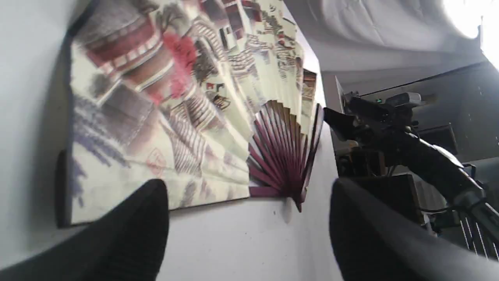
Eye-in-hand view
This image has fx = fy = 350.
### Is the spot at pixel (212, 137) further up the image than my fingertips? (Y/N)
Y

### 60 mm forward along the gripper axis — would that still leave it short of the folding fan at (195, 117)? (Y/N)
Y

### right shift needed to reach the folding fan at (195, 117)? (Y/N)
N

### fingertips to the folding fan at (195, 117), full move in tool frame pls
left: 39 mm, down: 21 mm, forward: 149 mm

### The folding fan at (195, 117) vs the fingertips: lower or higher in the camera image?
higher

